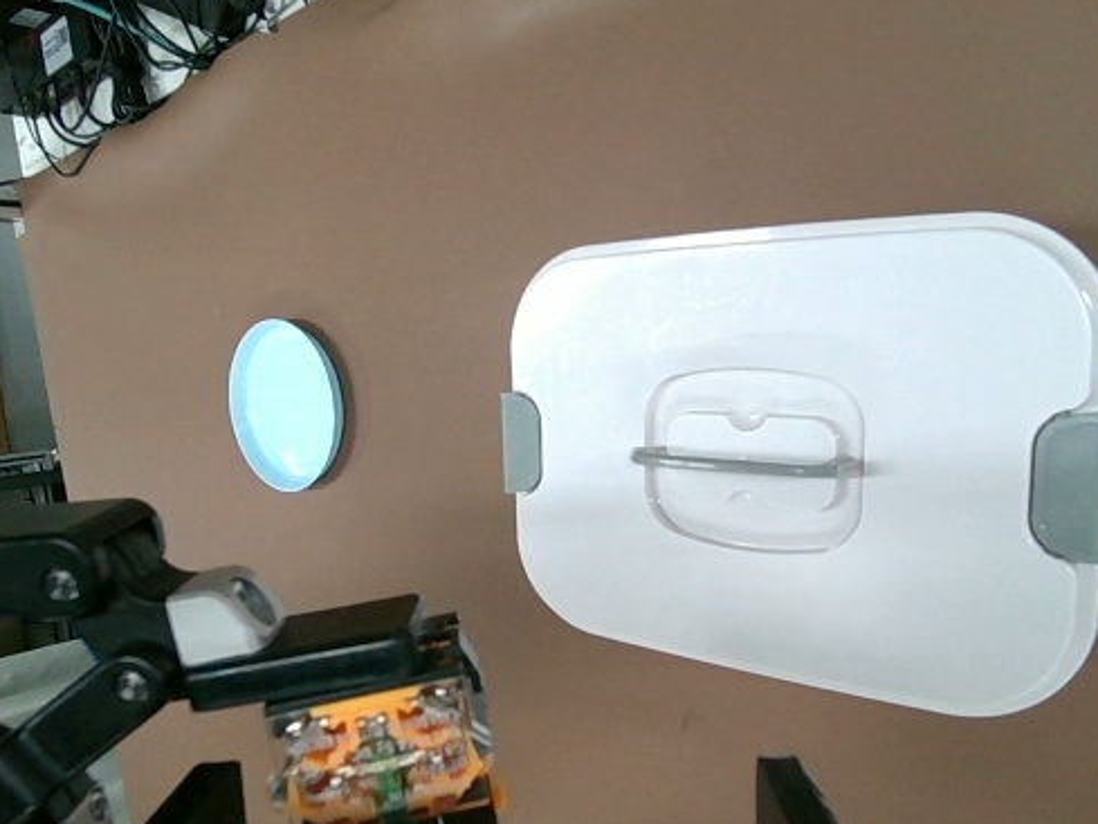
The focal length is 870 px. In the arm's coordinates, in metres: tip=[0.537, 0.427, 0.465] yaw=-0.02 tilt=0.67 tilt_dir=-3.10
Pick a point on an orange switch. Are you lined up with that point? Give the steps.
Orange switch: at (380, 760)
Spot straight below the gripper: (500, 775)
Gap right in the image ≈ 0.006 m, after correcting for the viewing angle (in raw pixels, the point is left of the landing spot)
Gap up in the image ≈ 0.019 m
Image right, in the arm's axes = (cos(yaw), sin(yaw)) = (cos(-0.02), sin(-0.02)) = (1.000, -0.020)
Image up, in the arm's axes = (-sin(yaw), cos(yaw)) = (0.020, 1.000)
Move = gap right × image right + gap up × image up = 0.006 × (1.000, -0.020) + 0.019 × (0.020, 1.000) = (0.006, 0.019) m
Goal = tip + move = (0.537, 0.427) + (0.006, 0.019) = (0.543, 0.446) m
Distance to move = √(0.006² + 0.019²) = 0.01992 m
Lined up (within 0.02 m)? 0.01992 < 0.02, so yes
